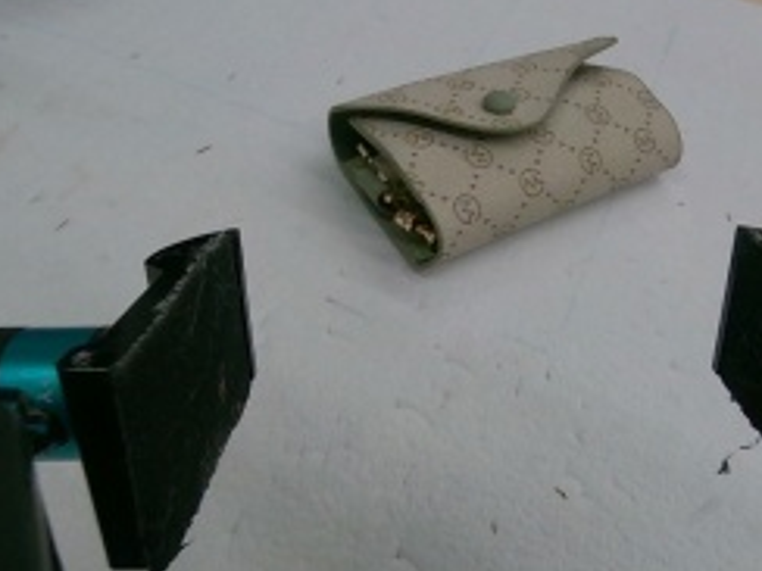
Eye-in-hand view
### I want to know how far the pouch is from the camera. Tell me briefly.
The camera depth at the pouch is 0.204 m.

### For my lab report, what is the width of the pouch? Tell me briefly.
The estimated width of the pouch is 0.056 m.

